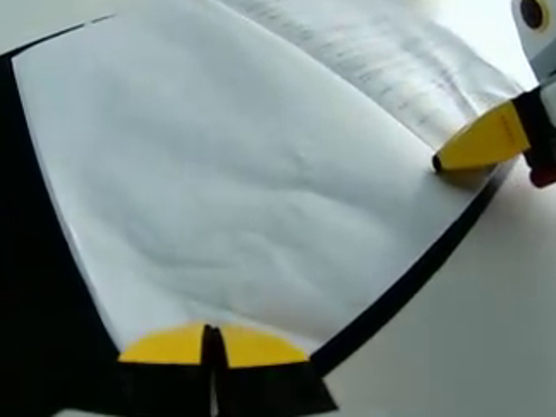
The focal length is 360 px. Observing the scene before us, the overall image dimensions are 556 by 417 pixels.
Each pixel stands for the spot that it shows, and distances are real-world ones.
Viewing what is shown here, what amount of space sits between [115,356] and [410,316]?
11.7cm

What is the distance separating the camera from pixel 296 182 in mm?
172

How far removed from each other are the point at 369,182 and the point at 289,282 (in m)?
0.067

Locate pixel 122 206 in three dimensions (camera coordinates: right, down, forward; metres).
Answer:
(-0.069, 0.000, 0.153)

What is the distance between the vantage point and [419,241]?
16.1cm

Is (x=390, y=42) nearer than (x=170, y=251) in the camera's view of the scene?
No

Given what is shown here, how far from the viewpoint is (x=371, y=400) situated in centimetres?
12.0

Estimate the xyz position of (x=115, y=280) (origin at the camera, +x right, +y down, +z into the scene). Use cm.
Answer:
(-6.3, 3.0, 13.2)

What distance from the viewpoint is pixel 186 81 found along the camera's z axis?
0.695ft

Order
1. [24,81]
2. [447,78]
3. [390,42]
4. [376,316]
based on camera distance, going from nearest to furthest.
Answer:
[376,316] < [24,81] < [447,78] < [390,42]

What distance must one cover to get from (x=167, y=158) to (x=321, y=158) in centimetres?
7.8

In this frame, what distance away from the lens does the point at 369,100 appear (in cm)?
21.5

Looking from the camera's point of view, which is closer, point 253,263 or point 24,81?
point 253,263

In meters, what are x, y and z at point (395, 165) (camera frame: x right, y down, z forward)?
(0.063, -0.021, 0.185)

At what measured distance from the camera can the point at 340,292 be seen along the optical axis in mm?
143

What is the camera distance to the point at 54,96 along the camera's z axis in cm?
19.4

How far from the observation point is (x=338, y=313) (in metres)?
0.138

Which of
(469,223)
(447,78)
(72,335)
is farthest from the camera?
(447,78)

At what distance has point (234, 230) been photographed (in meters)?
0.153

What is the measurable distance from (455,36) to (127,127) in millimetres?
319

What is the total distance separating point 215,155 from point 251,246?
54 millimetres

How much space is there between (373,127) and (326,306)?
0.359 feet
